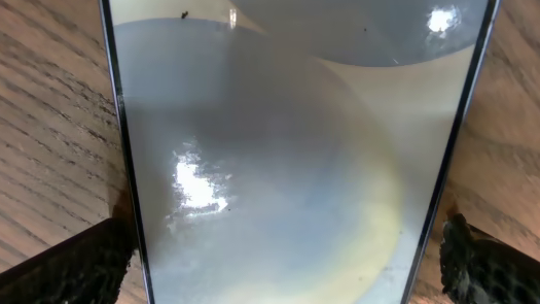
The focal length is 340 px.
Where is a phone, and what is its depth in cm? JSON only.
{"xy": [289, 119], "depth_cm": 7.3}
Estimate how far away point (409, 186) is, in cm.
8.1
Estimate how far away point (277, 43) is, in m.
0.07
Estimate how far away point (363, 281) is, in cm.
9.4
